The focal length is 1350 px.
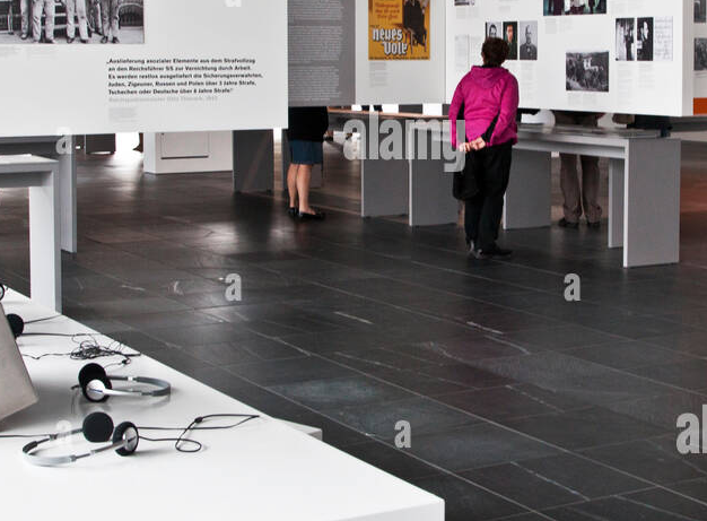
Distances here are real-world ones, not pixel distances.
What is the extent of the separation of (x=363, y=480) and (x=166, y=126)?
4.58 metres

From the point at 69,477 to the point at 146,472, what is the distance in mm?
125

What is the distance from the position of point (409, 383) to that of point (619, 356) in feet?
3.79

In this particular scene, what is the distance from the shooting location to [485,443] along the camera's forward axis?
16.4 feet

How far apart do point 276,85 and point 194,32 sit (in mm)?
510

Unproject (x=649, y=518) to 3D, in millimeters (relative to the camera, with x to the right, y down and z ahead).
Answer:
(917, 795, 4173)

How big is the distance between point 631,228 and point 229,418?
7031mm

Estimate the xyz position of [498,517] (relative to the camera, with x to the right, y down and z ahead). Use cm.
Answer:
(45, 79, 418)

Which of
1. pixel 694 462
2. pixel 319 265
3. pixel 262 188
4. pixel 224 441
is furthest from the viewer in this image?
pixel 262 188

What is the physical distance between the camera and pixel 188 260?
968 centimetres

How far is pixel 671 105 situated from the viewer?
9395 millimetres

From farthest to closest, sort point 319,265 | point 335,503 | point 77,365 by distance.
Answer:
point 319,265
point 77,365
point 335,503

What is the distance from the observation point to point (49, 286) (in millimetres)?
7412

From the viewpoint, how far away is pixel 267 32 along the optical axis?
22.1ft

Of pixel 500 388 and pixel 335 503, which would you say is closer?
pixel 335 503

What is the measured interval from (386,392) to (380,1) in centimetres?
518

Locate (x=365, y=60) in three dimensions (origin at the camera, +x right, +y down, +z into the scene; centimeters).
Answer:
(9, -154, 1029)

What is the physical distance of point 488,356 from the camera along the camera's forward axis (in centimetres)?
652

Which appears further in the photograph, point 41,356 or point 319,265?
point 319,265

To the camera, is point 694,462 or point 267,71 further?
point 267,71

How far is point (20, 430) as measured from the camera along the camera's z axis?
2.57 metres

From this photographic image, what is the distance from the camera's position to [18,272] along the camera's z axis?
921 cm

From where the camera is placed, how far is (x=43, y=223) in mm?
7298
